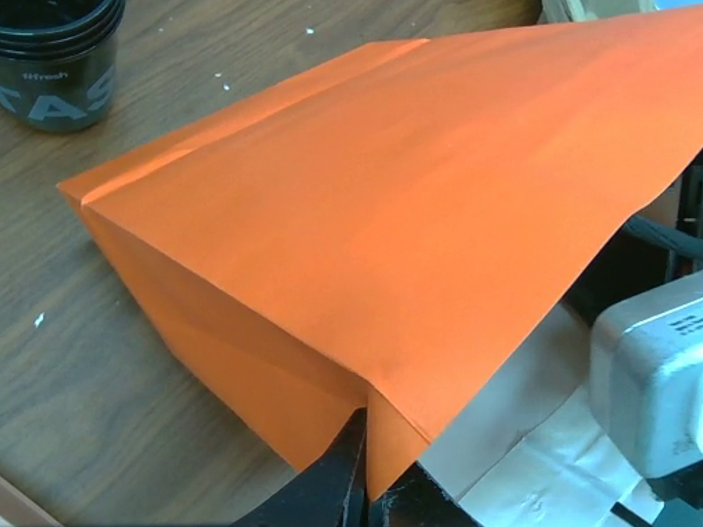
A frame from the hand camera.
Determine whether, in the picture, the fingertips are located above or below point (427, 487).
In the picture, the fingertips are above point (427, 487).
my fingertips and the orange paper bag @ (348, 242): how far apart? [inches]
2.0 in away.
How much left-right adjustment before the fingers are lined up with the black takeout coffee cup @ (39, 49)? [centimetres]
Looks like 15.3 cm left.
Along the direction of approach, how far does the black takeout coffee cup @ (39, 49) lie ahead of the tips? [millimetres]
It's 170 mm.
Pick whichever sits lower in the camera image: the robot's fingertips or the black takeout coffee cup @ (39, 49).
In the camera image, the robot's fingertips appear lower than the black takeout coffee cup @ (39, 49).
